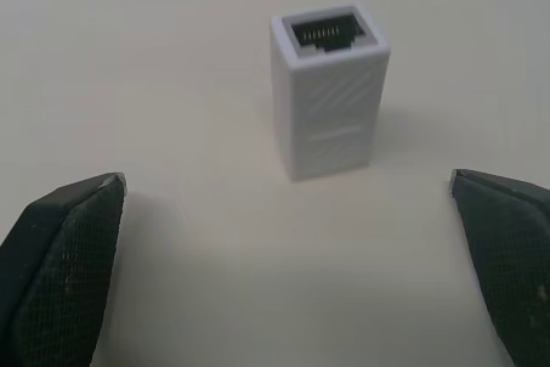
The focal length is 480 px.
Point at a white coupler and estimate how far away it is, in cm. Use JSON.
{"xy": [333, 88], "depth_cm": 10.0}
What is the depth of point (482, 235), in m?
0.088
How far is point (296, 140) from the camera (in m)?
0.110
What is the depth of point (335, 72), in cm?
9.7
